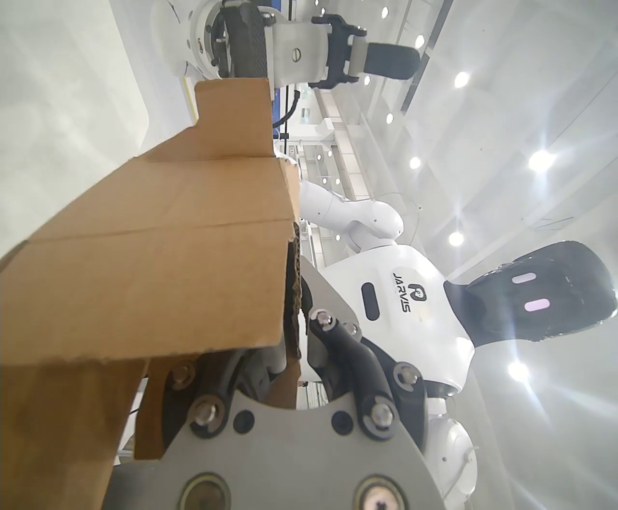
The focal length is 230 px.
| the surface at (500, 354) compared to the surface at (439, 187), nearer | The surface at (500, 354). |
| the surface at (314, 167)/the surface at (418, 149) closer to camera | The surface at (418, 149). |
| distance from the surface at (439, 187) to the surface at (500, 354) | 9.5 feet. |
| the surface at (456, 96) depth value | 12.0 feet. |
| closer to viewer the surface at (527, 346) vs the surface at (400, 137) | The surface at (527, 346). |
